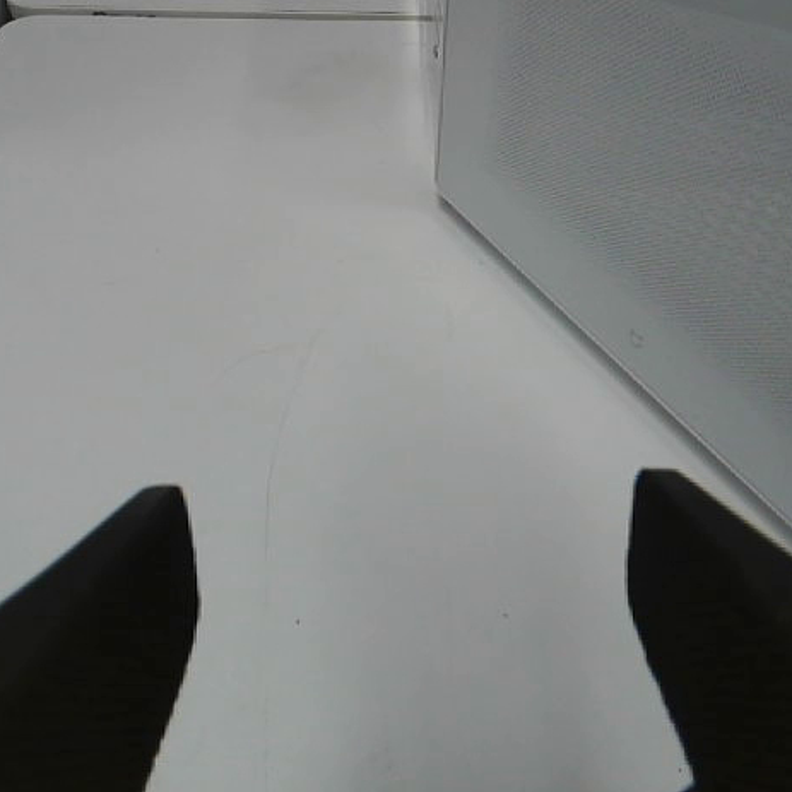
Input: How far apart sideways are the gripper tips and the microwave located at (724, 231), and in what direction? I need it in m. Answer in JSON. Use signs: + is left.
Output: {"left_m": -0.133}
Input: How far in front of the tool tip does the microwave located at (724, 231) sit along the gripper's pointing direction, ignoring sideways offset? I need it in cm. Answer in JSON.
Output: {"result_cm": 24.1}
